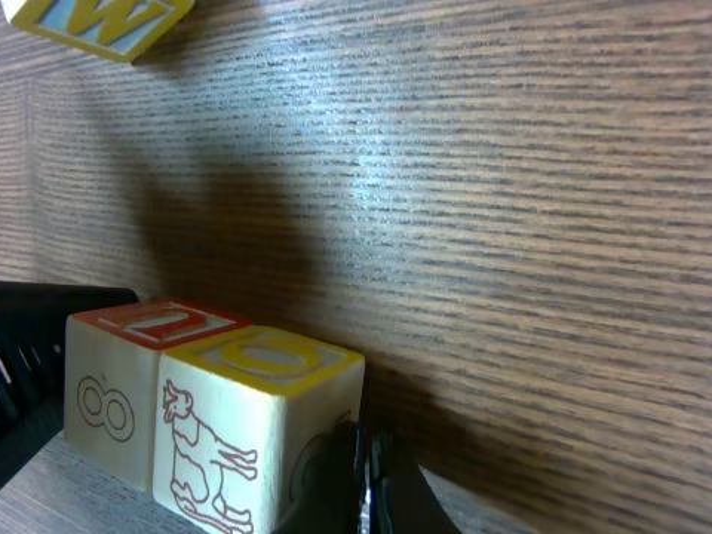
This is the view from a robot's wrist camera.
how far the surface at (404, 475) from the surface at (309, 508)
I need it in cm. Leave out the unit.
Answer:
1.5
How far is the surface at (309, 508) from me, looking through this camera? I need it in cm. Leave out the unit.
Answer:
6.1
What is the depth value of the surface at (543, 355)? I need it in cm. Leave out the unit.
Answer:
8.5
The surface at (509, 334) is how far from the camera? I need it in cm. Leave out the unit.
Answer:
8.8
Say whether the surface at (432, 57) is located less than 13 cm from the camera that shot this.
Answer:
Yes.
